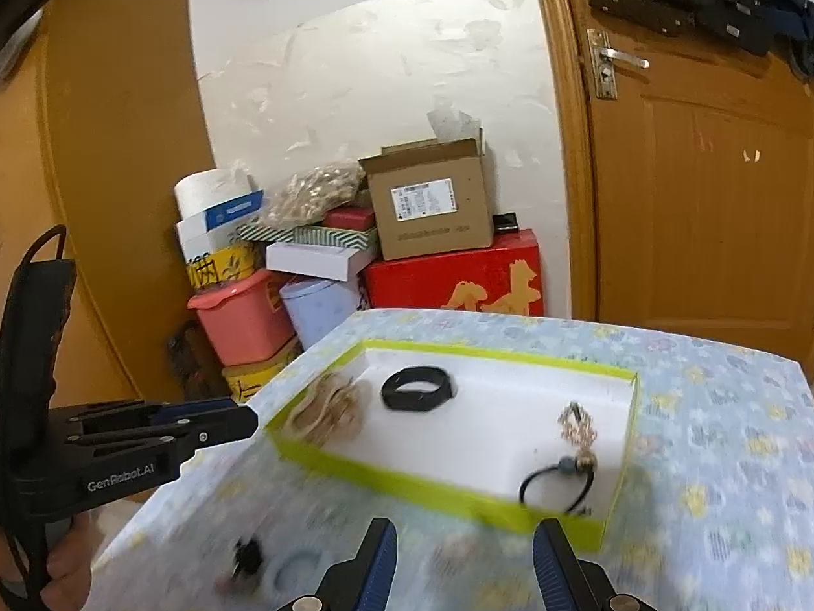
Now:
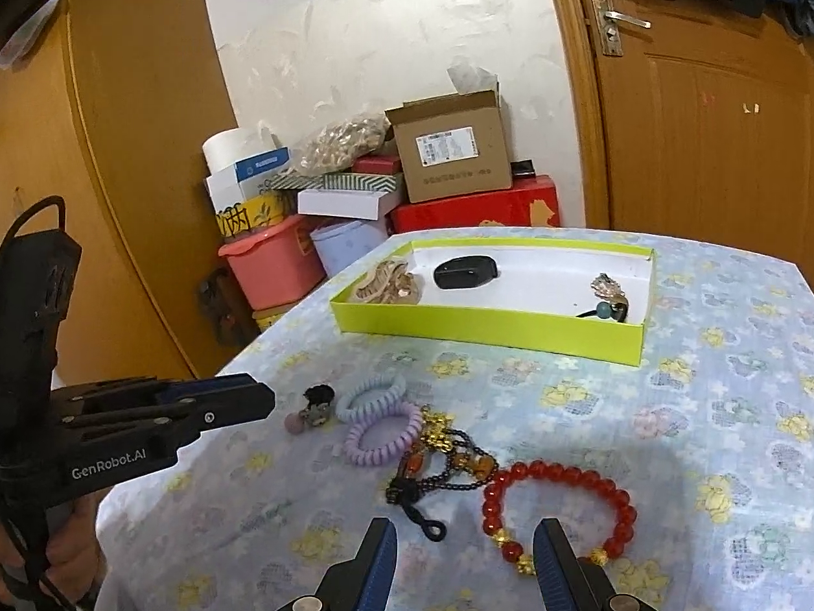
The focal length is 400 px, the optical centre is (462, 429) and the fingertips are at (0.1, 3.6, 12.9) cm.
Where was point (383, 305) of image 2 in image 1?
[314, 447]
